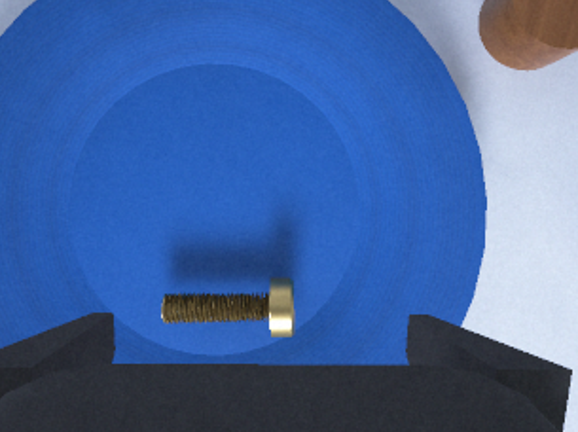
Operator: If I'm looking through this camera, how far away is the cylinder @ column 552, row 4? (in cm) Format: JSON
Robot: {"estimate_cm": 17.9}
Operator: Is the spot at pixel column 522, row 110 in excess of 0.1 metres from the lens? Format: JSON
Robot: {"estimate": true}
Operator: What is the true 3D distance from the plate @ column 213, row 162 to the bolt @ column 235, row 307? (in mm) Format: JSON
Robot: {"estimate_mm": 60}
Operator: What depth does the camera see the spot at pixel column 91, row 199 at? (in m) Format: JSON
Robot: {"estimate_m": 0.210}
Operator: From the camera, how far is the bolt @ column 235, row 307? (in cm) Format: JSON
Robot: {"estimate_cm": 19.7}
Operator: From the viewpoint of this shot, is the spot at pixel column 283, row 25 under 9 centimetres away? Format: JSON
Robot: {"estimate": false}
